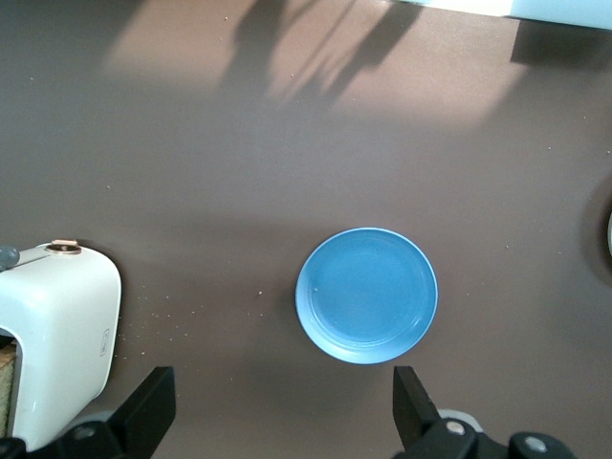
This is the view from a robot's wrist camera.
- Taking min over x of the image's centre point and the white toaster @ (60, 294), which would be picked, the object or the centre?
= the object
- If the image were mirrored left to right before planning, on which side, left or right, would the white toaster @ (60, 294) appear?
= right
